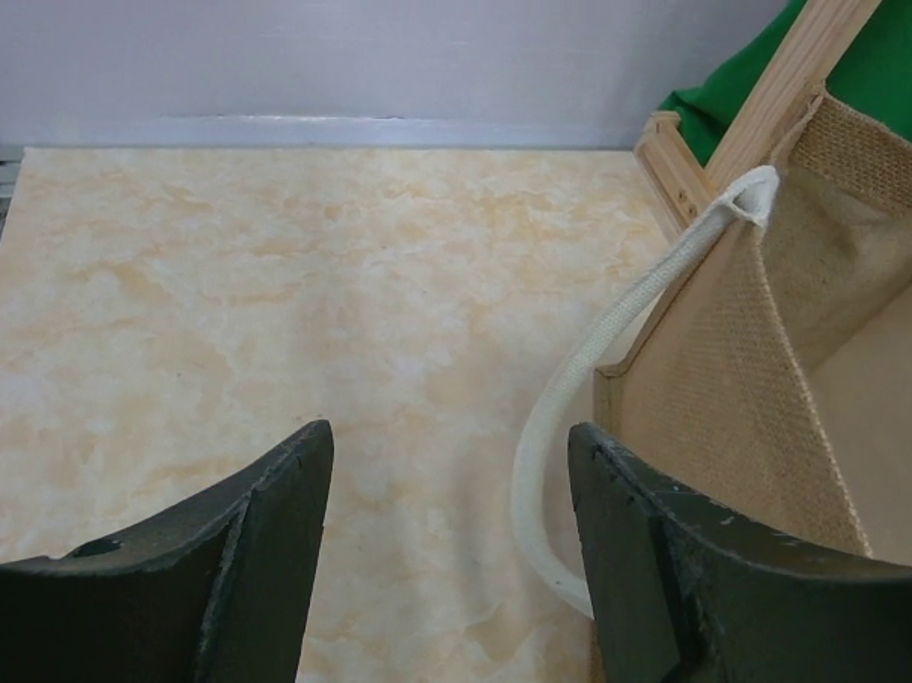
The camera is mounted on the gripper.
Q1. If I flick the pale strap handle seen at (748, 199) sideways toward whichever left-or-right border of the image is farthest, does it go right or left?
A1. left

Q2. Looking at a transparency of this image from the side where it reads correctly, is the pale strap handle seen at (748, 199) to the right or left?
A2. right

